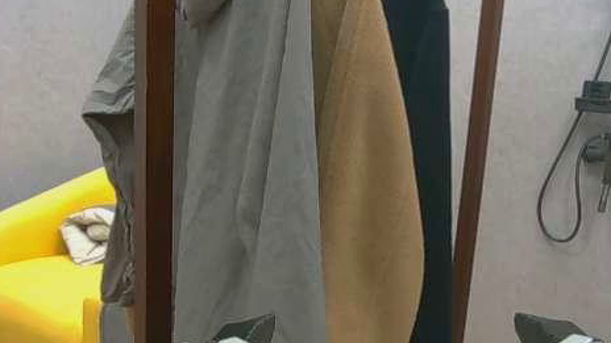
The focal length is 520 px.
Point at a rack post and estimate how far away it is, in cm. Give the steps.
Pixel: (153, 145)
Endpoints: (134, 198), (171, 198)
Size in pixels = 171 - 134 = 37 px
True size ≈ 4.5 cm
Depth = focal length × true size / size in pixels = 520 × 4.5 / 37 = 63.2 cm
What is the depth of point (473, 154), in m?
1.180
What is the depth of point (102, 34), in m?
2.195
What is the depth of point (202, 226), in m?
0.604
